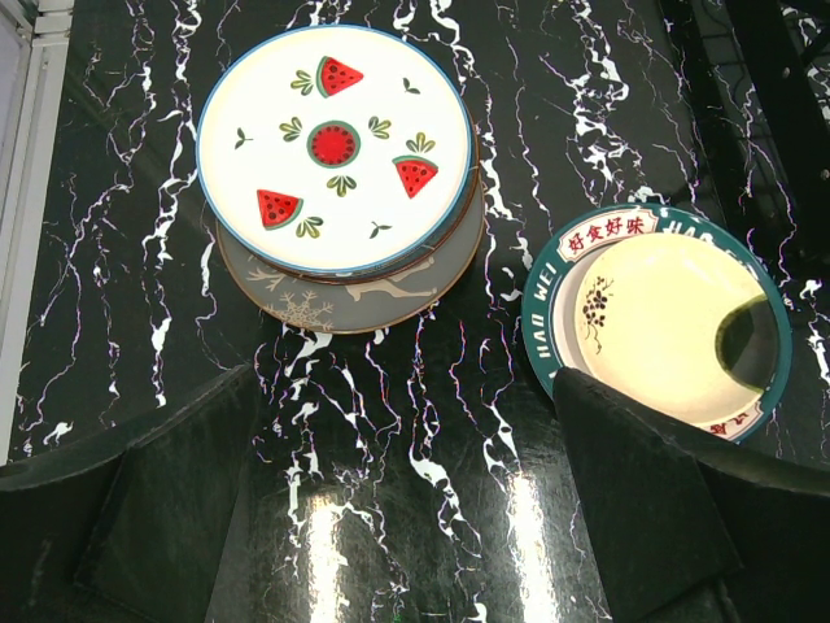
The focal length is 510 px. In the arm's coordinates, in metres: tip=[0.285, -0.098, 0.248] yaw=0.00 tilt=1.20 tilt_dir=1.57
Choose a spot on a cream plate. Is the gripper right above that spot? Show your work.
Cream plate: at (335, 146)
Spot straight below the gripper: (416, 448)
Error right in the image: about -0.064 m
Error up in the image: about 0.222 m
Image right, in the arm's axes = (cos(yaw), sin(yaw)) = (cos(0.00), sin(0.00)) = (1.000, 0.000)
Image up, in the arm's axes = (-sin(yaw), cos(yaw)) = (0.000, 1.000)
Move = error right * image right + error up * image up = -0.064 * (1.000, 0.000) + 0.222 * (0.000, 1.000) = (-0.064, 0.222) m
New position = tip + move = (0.285, -0.098) + (-0.064, 0.222) = (0.221, 0.124) m
Distance to move = sqrt((-0.064)^2 + 0.222^2) = 0.231 m
Lined up (within 0.02 m)? 0.231 >= 0.02, so no
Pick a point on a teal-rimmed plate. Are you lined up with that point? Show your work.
Teal-rimmed plate: at (566, 258)
Spot straight below the gripper: (416, 448)
Error right in the image: about 0.118 m
Error up in the image: about 0.144 m
Image right, in the arm's axes = (cos(yaw), sin(yaw)) = (cos(0.00), sin(0.00)) = (1.000, 0.000)
Image up, in the arm's axes = (-sin(yaw), cos(yaw)) = (0.000, 1.000)
Move = error right * image right + error up * image up = 0.118 * (1.000, 0.000) + 0.144 * (0.000, 1.000) = (0.118, 0.144) m
New position = tip + move = (0.285, -0.098) + (0.118, 0.144) = (0.403, 0.046) m
Distance to move = sqrt(0.118^2 + 0.144^2) = 0.186 m
Lined up (within 0.02 m)? 0.186 >= 0.02, so no
